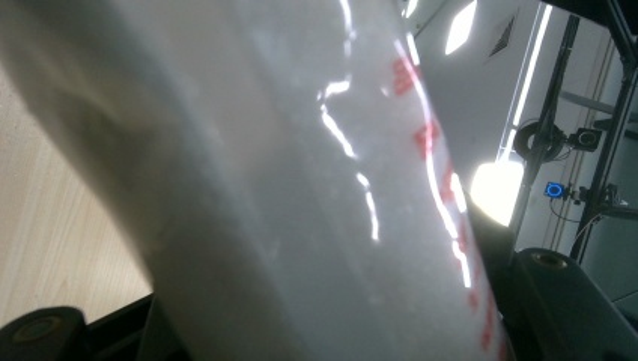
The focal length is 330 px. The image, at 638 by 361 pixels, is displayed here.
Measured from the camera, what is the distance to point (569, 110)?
6.348ft

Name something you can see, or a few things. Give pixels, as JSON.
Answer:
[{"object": "bag", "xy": [301, 187]}]
